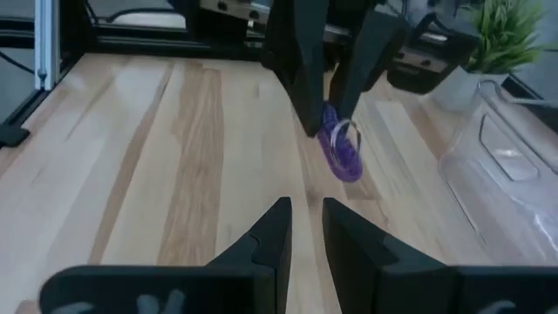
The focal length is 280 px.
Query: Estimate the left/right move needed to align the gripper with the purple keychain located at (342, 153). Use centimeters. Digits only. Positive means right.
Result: 1.9
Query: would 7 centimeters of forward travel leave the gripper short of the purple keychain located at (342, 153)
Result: No.
